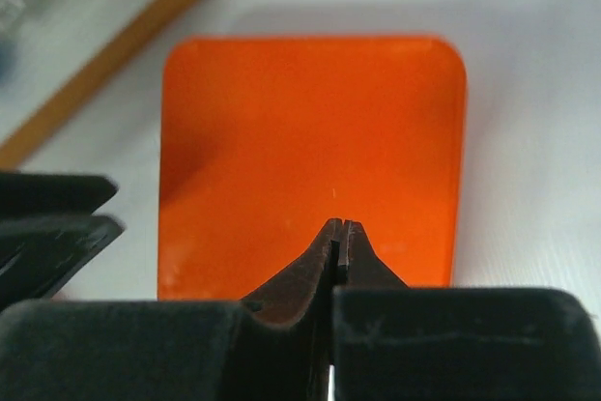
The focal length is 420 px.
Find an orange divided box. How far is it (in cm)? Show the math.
Pixel: (312, 123)
Edge pixels: (161, 167), (460, 167)
Apparent span = 460 - 161 = 299 px
Real span: about 17.9 cm
Depth = focal length * real span / apparent span = 420 * 17.9 / 299 = 25.1 cm
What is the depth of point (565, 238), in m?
0.263
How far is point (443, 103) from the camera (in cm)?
21.5
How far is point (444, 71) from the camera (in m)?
0.213
